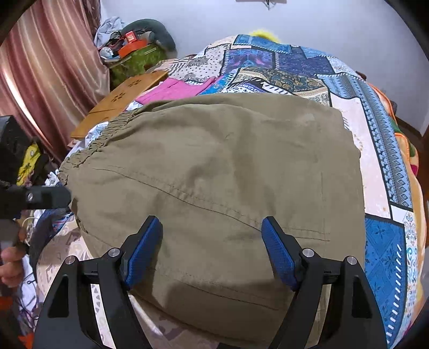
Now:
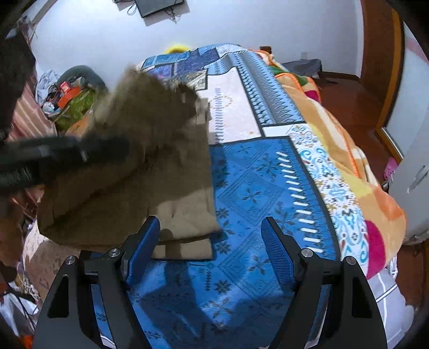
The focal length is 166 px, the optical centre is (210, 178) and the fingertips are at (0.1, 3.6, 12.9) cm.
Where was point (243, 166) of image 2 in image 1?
[378, 255]
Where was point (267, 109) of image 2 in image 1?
[392, 179]
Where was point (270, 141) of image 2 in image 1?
[395, 227]
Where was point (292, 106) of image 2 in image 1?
[408, 185]
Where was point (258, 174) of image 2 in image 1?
[384, 268]
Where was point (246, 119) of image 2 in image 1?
[378, 184]
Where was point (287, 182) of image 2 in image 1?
[396, 281]
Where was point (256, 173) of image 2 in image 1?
[384, 266]
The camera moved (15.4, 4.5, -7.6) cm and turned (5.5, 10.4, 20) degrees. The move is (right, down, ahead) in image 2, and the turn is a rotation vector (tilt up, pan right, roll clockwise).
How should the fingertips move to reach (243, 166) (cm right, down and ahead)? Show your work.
Same point in image 1: (378, 255)
Lens distortion: too large to triangulate
Depth by eye ≈ 20.3 cm
Right of the camera ≈ 4.2 cm
Down from the camera ≈ -1.5 cm
Offset = (right, down, depth) - fingertips = (4.2, -1.5, 20.3) - (0.1, 3.6, 12.9) = (4.1, -5.1, 7.4) cm
Between the fingers? no
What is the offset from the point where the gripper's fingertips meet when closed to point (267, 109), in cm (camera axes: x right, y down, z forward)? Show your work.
Same point in image 1: (392, 179)
Lens distortion: too large to triangulate
Depth by eye ≈ 27.7 cm
Right of the camera ≈ 10.6 cm
Down from the camera ≈ -12.6 cm
Offset = (right, down, depth) - fingertips = (10.6, -12.6, 27.7) - (0.1, 3.6, 12.9) = (10.5, -16.2, 14.8) cm
Between the fingers? no
